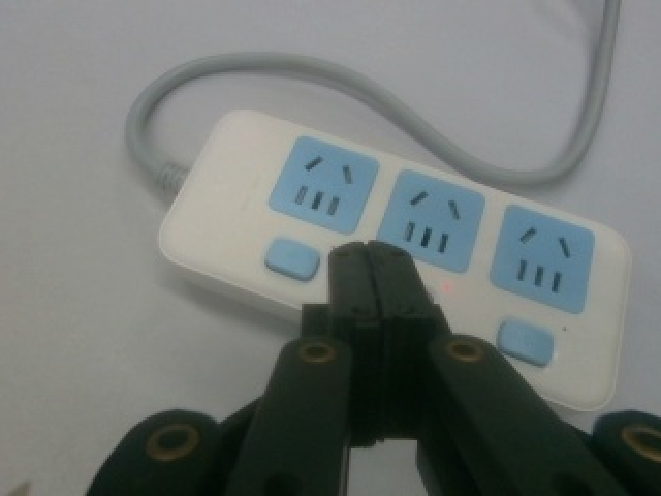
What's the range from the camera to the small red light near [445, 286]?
roughly 156 millimetres
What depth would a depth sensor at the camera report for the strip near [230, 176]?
roughly 168 millimetres
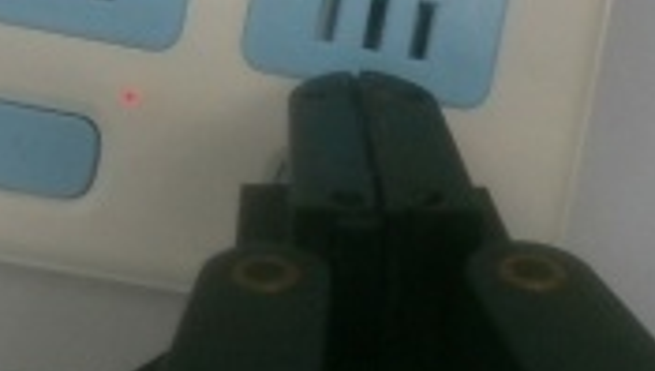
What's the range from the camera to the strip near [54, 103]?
roughly 103 millimetres
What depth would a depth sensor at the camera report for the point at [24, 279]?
roughly 135 millimetres
